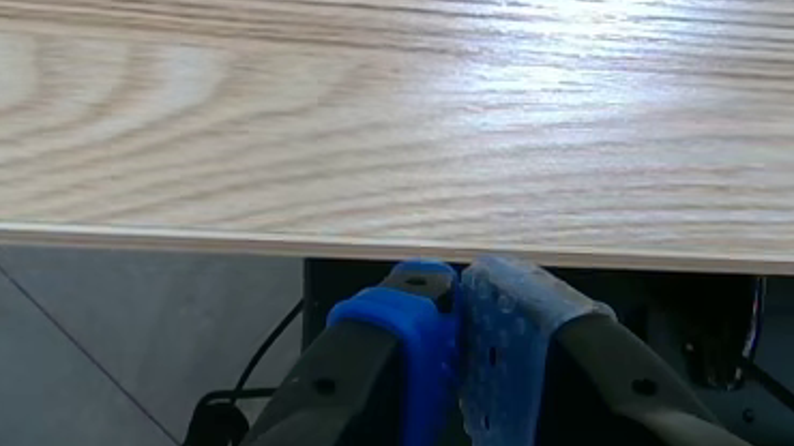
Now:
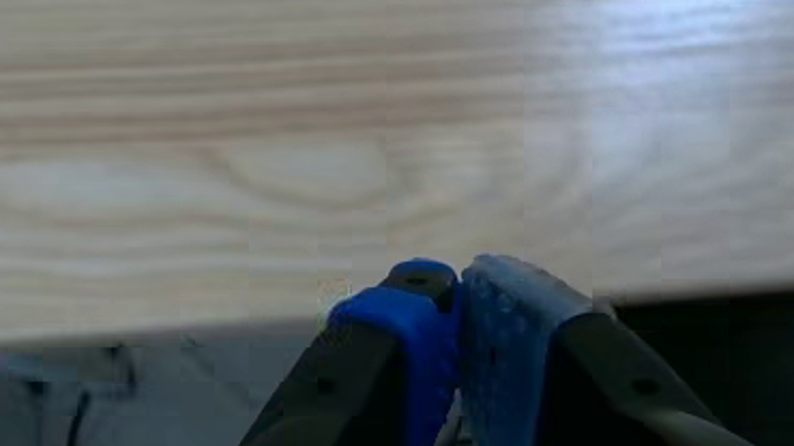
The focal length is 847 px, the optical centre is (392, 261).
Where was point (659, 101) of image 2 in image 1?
[250, 32]
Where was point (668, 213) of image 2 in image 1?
[233, 158]
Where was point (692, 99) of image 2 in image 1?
[288, 35]
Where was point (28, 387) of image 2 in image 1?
out of view
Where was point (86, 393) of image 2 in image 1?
out of view
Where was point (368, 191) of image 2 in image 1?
out of view
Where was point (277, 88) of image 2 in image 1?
out of view
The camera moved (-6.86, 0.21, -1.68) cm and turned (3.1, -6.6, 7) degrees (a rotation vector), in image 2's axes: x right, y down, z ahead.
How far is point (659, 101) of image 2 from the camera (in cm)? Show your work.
Match in image 1: (250, 32)
Lens distortion: small
Corrected for the turn = (250, 32) rotated by (-3.1, 6.6, -7) degrees = (327, 96)
Shift in x = 327 − 659 = -332 px
Pixels from centre = 327 − 392 = -65 px
Depth = (focal length × move right − pixels from centre × move ahead) / shift = (847 × (-6.86) − (-65) × (-1.68)) / (-332) = (-5810.42 − 109.2) / (-332) = -5919.62 / (-332) = 17.8 cm
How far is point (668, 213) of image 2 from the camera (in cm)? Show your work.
Match in image 1: (233, 158)
Lens distortion: small
Corrected for the turn = (233, 158) rotated by (-3.1, 6.6, -7) degrees = (324, 219)
Shift in x = 324 − 668 = -344 px
Pixels from centre = 324 − 392 = -68 px
Depth = (focal length × move right − pixels from centre × move ahead) / shift = (847 × (-6.86) − (-68) × (-1.68)) / (-344) = (-5810.42 − 114.24) / (-344) = -5924.66 / (-344) = 17.2 cm
